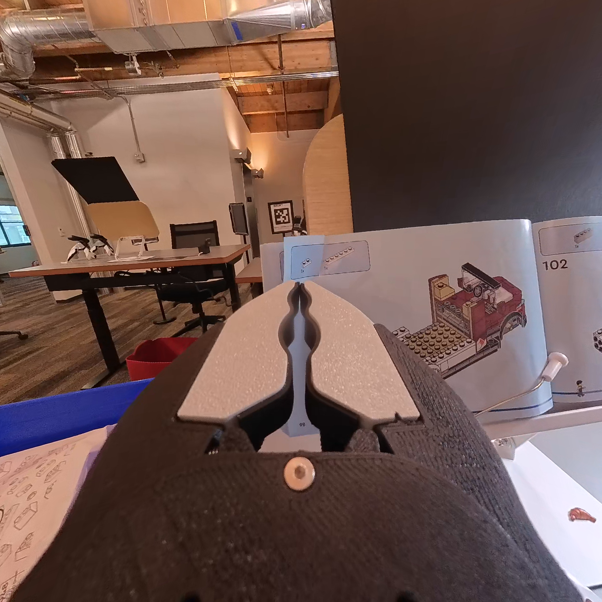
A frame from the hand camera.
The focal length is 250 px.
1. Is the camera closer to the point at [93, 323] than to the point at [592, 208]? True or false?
False.
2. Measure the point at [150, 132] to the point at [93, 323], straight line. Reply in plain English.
I'd say 3.42 metres.
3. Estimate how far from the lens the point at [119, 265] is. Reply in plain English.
It's roughly 1.40 metres from the lens.
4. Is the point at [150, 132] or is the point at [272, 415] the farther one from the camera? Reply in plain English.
My answer is the point at [150, 132].
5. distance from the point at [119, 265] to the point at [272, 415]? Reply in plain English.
Close to 1.68 metres.
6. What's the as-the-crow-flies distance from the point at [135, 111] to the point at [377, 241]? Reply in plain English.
5.14 metres or so.
